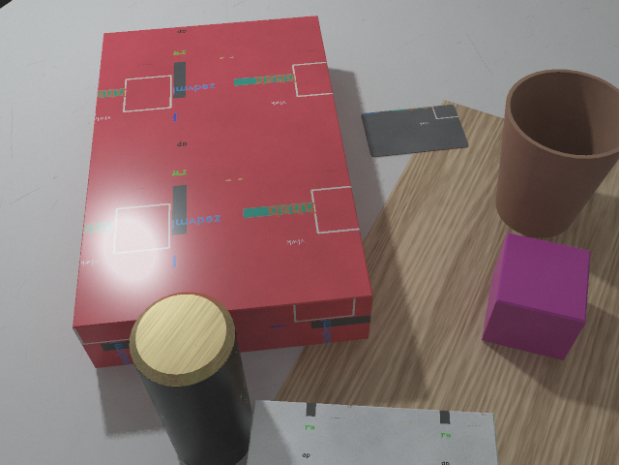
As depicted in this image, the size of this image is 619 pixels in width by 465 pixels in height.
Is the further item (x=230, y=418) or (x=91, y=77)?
(x=91, y=77)

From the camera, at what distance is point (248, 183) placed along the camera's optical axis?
19.96 inches

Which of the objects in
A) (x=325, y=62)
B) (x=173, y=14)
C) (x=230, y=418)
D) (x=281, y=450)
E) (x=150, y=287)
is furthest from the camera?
(x=173, y=14)

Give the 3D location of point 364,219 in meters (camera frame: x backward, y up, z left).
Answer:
(-0.559, 0.010, -0.044)

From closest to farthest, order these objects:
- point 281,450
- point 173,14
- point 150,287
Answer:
point 281,450, point 150,287, point 173,14

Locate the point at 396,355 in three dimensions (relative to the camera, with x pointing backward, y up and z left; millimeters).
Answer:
(-485, -85, -60)

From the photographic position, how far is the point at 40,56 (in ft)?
2.258

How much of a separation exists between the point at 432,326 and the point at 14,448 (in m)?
0.292

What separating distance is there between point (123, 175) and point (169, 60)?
0.432 ft

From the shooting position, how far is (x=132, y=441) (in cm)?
45.2

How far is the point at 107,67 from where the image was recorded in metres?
0.588

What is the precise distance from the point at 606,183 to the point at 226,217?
0.318m

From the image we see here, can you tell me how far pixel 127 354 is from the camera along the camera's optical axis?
47.1cm

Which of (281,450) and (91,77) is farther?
(91,77)

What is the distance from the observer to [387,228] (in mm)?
553

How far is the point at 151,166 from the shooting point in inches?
20.43

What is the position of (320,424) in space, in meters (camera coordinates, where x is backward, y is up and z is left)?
(-0.371, -0.102, -0.006)

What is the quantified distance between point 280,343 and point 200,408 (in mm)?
131

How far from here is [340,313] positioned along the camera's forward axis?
0.460m

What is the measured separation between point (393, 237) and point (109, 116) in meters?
0.243

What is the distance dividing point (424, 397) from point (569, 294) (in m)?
0.116

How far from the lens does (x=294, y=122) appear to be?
1.786 ft

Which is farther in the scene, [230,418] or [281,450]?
[230,418]
